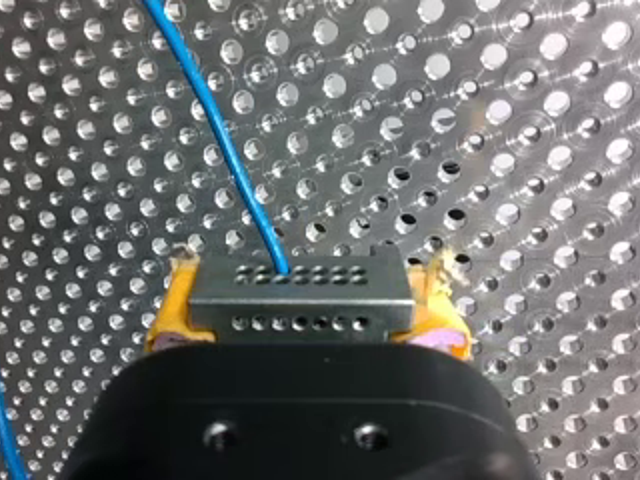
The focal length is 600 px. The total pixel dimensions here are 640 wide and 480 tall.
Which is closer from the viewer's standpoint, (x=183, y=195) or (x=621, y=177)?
(x=621, y=177)

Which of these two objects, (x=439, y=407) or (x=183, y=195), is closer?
(x=439, y=407)

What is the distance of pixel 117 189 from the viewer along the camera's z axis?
11.20 inches

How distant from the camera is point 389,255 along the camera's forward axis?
0.13 meters

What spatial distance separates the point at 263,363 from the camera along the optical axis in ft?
0.28

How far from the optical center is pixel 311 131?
24.9 centimetres

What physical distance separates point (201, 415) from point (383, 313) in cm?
4.9

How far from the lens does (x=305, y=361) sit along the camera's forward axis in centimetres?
8.4

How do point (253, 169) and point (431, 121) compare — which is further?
point (253, 169)

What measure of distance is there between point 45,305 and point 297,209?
0.528ft

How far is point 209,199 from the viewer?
0.899 feet

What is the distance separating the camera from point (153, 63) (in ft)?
0.84

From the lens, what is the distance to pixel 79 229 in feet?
0.98

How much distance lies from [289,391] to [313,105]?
182 mm

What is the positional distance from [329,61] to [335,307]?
148mm

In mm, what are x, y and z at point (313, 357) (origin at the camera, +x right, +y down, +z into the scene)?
(-1, 17, 85)

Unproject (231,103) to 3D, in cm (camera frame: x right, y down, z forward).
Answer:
(-3.8, -5.8, 25.3)

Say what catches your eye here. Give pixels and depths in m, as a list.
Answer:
- connector (299, 297): 0.115 m
